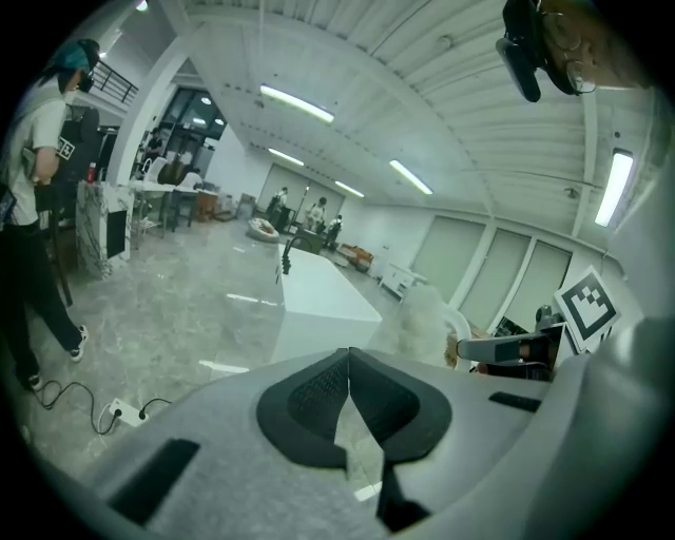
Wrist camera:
Operator: Depth reading at the surface at 271,265? Round it.
Robot: About 2.7 m.
Operator: Is the surface at 243,281 set back farther from the camera than the surface at 287,325? Yes or no?
Robot: Yes.
Operator: What's the z-distance of the surface at 427,251 from the camera? Round it.
Robot: About 4.1 m.
